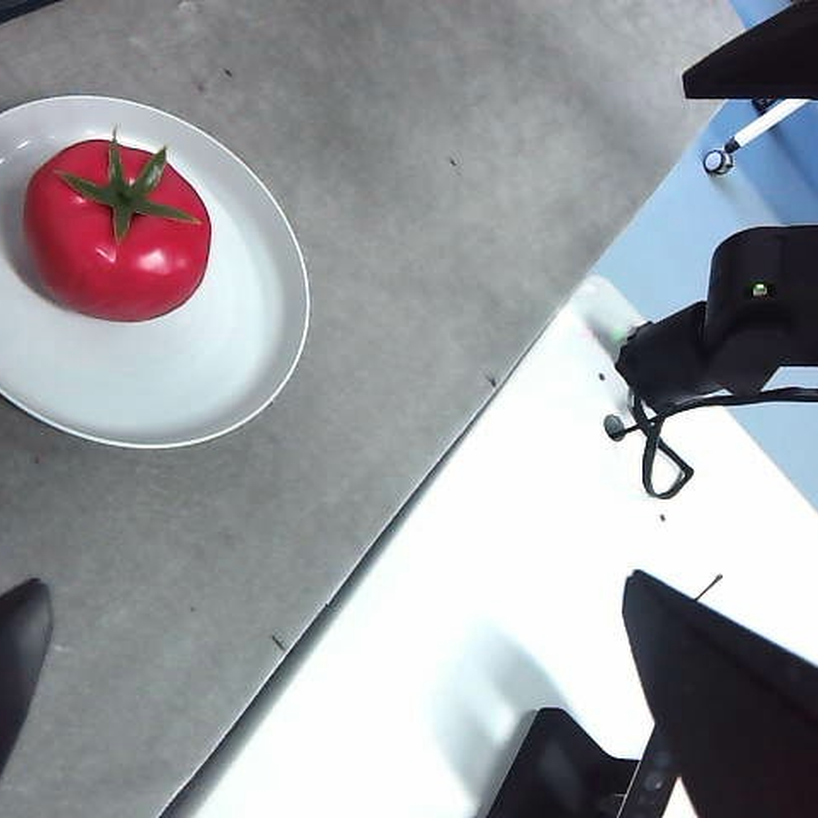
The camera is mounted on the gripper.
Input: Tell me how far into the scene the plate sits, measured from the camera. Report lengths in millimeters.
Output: 389 millimeters
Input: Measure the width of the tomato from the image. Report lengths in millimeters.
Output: 77 millimeters
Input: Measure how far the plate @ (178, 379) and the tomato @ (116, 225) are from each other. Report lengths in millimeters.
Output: 86 millimeters
